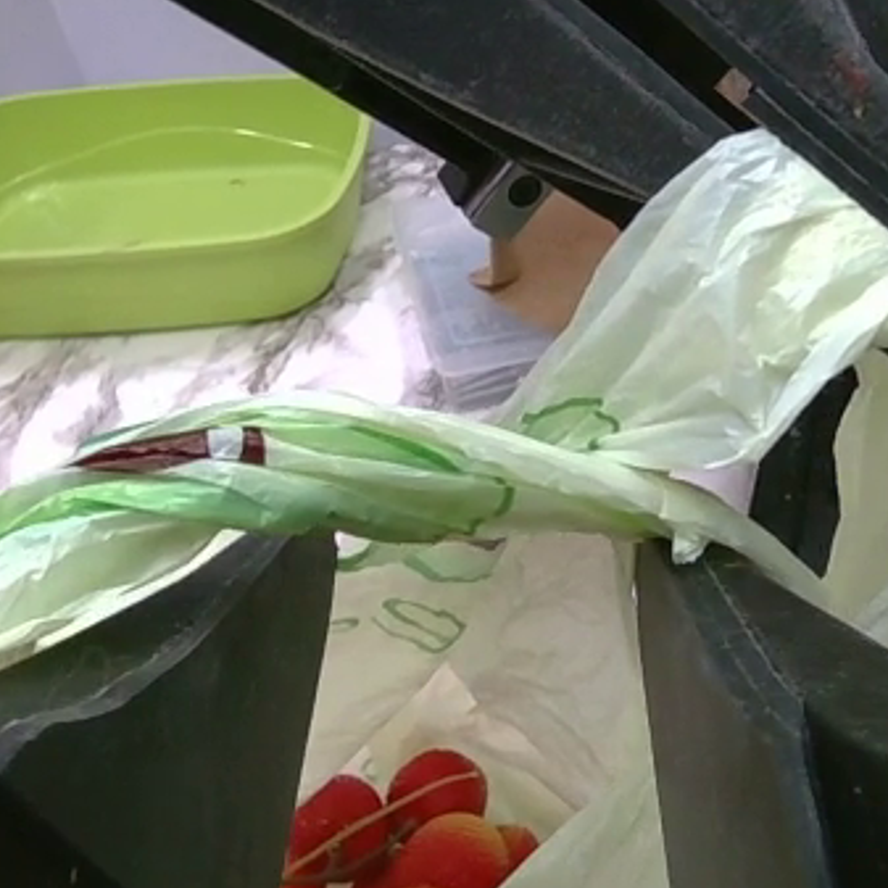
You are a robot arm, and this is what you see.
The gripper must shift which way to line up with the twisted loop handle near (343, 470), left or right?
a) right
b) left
b
